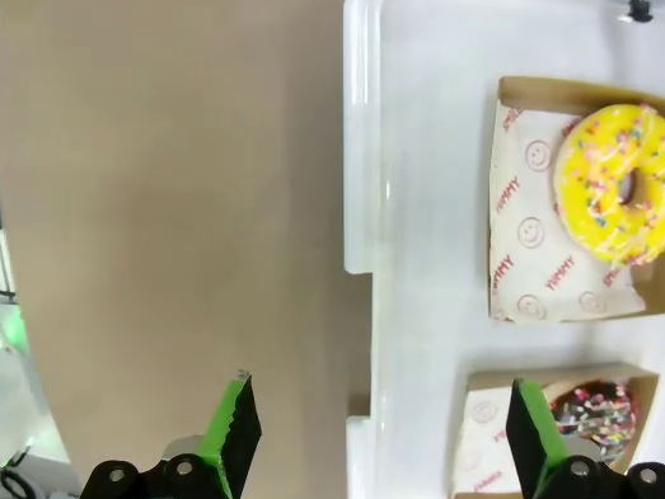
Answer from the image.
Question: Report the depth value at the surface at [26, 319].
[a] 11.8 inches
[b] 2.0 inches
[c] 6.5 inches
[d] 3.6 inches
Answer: a

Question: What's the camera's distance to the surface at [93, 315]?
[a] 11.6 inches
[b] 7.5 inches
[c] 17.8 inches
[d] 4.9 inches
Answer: a

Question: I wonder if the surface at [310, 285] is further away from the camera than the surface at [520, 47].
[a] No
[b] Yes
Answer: b

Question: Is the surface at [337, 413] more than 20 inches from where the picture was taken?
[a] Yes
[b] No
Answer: b

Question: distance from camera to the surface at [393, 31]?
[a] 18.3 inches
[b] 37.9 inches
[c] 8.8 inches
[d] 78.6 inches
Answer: c

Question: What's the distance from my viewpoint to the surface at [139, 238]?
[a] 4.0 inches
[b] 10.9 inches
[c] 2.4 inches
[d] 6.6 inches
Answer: b

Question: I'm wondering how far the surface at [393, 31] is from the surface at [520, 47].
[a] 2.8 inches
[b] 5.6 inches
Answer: a

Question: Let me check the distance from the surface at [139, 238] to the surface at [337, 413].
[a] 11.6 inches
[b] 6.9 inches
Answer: b

